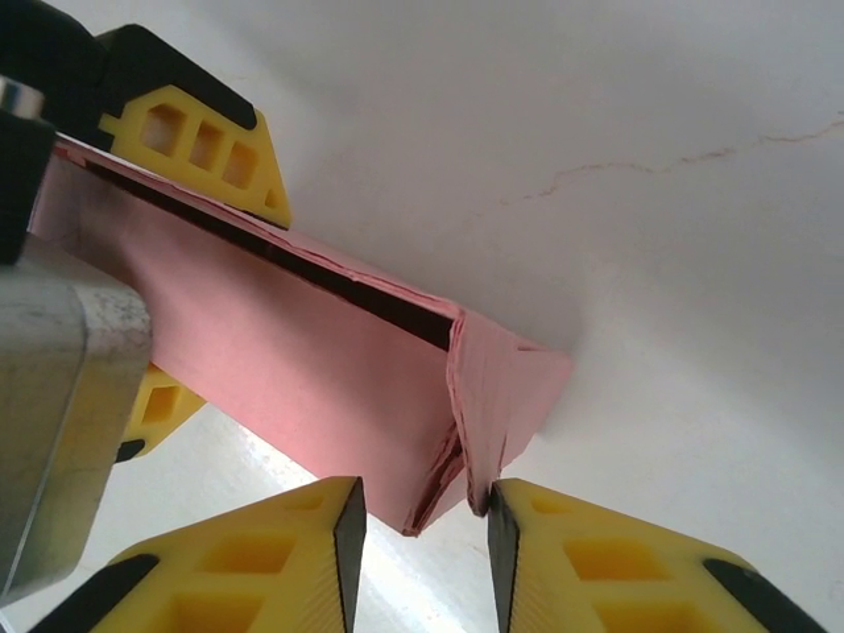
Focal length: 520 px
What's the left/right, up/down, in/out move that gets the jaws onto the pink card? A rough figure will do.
13 mm to the left, 14 mm up, 20 mm forward
